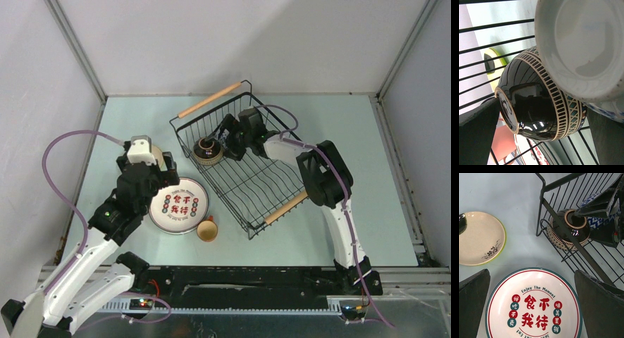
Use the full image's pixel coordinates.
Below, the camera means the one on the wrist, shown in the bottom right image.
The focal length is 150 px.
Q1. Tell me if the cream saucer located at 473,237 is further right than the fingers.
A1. no

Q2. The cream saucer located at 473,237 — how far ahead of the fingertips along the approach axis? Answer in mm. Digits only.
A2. 196

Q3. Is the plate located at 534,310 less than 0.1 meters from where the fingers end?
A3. no

